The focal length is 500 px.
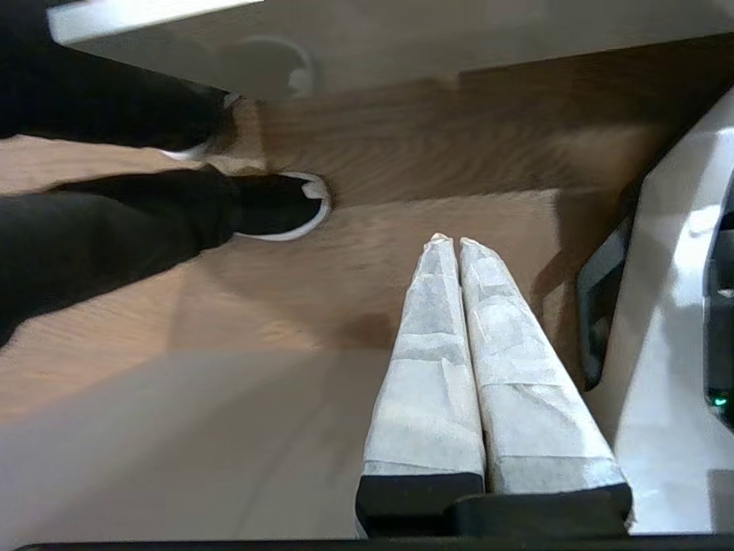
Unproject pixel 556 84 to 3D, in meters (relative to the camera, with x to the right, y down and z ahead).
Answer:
(0.298, -0.301, 0.757)

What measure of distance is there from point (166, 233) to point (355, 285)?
34.7cm

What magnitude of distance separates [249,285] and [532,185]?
556mm

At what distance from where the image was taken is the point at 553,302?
813mm

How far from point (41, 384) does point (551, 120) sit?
48.08 inches

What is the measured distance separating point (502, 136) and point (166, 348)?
2.597ft

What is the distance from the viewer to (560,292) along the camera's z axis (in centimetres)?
80.7

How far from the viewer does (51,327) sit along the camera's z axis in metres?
1.153

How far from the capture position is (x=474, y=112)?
0.803 m

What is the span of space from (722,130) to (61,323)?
4.132 feet

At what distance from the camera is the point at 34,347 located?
1.179 meters

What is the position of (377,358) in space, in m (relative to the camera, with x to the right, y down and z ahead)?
(0.020, 0.149, 0.887)

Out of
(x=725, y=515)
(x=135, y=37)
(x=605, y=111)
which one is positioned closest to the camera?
(x=135, y=37)

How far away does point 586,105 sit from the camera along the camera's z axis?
748 millimetres

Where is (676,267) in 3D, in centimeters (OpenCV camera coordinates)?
(34.7, -0.9, 52.5)

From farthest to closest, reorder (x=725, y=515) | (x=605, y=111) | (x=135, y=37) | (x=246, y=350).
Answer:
1. (x=246, y=350)
2. (x=605, y=111)
3. (x=725, y=515)
4. (x=135, y=37)

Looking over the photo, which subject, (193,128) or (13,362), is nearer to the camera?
(193,128)

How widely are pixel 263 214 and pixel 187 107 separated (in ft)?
0.654

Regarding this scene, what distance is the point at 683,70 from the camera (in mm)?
697

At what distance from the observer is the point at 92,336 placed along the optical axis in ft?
3.679

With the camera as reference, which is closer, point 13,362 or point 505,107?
point 505,107

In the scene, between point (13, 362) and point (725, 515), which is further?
point (13, 362)

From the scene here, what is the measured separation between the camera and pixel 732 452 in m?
0.538
